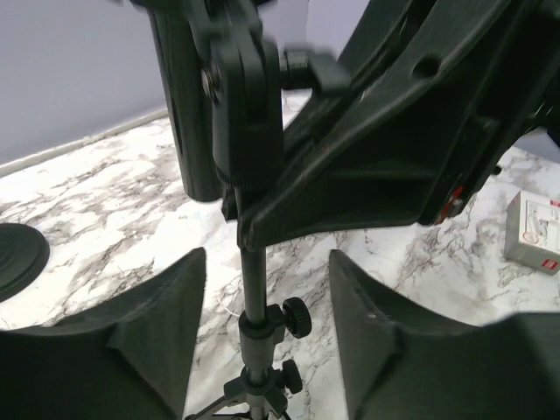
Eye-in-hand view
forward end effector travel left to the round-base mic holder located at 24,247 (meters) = 0.13
